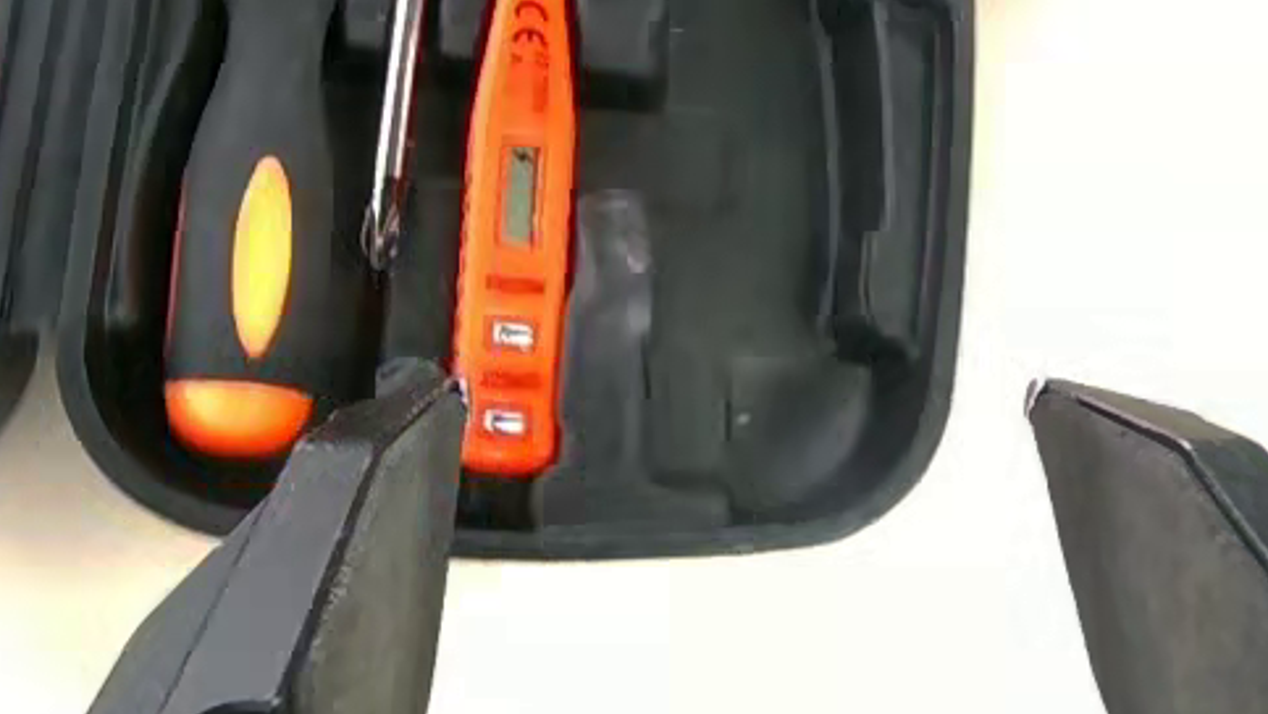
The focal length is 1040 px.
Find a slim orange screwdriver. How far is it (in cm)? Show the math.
Position in the image: (521, 153)
Edge pixels: (474, 120), (574, 127)
Apparent size = √((574 - 474)² + (127 - 120)²) = 100 px
Real size ≈ 1.6 cm
Distance = focal length · real size / apparent size = 1040 · 1.6 / 100 = 16.6 cm
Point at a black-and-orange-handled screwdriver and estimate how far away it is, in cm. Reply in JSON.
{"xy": [258, 311], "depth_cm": 15.2}
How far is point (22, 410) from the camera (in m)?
0.166
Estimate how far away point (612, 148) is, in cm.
18.1
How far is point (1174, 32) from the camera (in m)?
0.225
